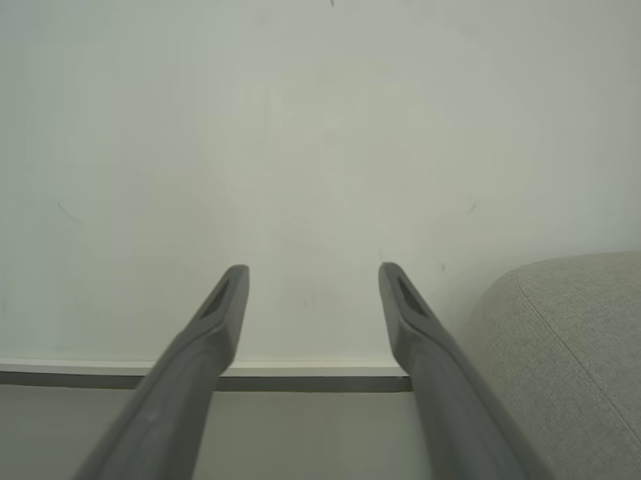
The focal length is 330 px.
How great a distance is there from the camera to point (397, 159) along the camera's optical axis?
0.397 meters

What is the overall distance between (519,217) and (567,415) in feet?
0.888

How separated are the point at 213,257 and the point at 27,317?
0.370m

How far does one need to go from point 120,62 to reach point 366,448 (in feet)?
1.956

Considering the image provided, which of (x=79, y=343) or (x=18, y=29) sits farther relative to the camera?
(x=79, y=343)

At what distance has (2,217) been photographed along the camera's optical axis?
18.58 inches

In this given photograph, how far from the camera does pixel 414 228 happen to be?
0.428 metres

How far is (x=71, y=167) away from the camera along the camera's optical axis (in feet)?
1.429

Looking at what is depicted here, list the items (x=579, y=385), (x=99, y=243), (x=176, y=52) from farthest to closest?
(x=99, y=243) > (x=176, y=52) > (x=579, y=385)

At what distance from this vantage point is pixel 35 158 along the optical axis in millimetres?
435

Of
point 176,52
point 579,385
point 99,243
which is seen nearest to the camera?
point 579,385

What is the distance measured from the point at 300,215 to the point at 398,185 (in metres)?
0.129

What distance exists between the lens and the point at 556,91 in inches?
13.98

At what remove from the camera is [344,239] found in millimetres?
442

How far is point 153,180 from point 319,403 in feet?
1.412

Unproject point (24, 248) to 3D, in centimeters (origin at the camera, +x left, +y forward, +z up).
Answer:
(44.8, 49.0, -1.2)

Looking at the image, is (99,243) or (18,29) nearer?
(18,29)

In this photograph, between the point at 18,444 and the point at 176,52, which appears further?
the point at 18,444

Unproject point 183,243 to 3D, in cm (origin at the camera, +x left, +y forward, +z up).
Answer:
(19.2, 46.6, -0.5)

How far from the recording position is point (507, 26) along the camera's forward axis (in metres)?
0.339

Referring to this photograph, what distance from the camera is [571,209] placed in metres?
0.401

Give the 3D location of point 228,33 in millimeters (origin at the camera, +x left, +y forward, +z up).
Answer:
(98, 364, 221)

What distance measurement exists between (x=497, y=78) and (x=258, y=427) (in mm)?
580
